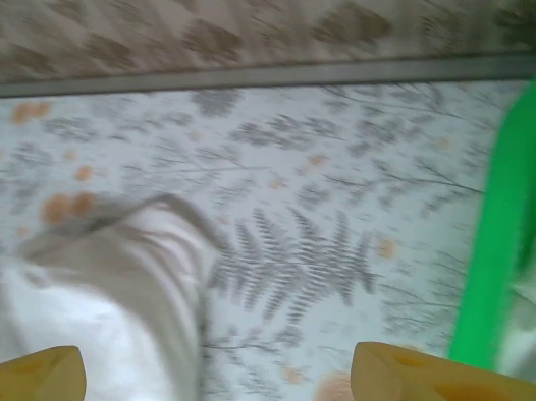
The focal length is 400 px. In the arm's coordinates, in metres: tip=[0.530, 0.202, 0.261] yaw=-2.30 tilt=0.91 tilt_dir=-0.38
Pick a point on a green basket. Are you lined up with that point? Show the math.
Green basket: pixel (507, 224)
Spot straight below the gripper: (345, 371)
Error right in the image: about 0.101 m
Error up in the image: about 0.064 m
Image right, in the arm's axes = (cos(yaw), sin(yaw)) = (cos(-2.30), sin(-2.30)) = (-0.666, -0.746)
Image up, in the arm's axes = (-sin(yaw), cos(yaw)) = (0.746, -0.666)
Move = error right * image right + error up * image up = 0.101 * (-0.666, -0.746) + 0.064 * (0.746, -0.666) = (-0.020, -0.118) m
Target = tip + move = (0.530, 0.202) + (-0.020, -0.118) = (0.510, 0.084) m
Distance to move = sqrt((-0.020)^2 + (-0.118)^2) = 0.120 m
Lined up (within 0.02 m)? 0.120 >= 0.02, so no
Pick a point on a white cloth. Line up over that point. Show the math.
White cloth: pixel (113, 292)
Spot straight below the gripper: (345, 371)
Error right in the image: about -0.157 m
Error up in the image: about 0.061 m
Image right, in the arm's axes = (cos(yaw), sin(yaw)) = (cos(-2.30), sin(-2.30)) = (-0.666, -0.746)
Image up, in the arm's axes = (-sin(yaw), cos(yaw)) = (0.746, -0.666)
Move = error right * image right + error up * image up = -0.157 * (-0.666, -0.746) + 0.061 * (0.746, -0.666) = (0.150, 0.076) m
Target = tip + move = (0.530, 0.202) + (0.150, 0.076) = (0.680, 0.278) m
Distance to move = sqrt(0.150^2 + 0.076^2) = 0.168 m
Lined up to begin with (within 0.02 m)? 0.168 >= 0.02, so no
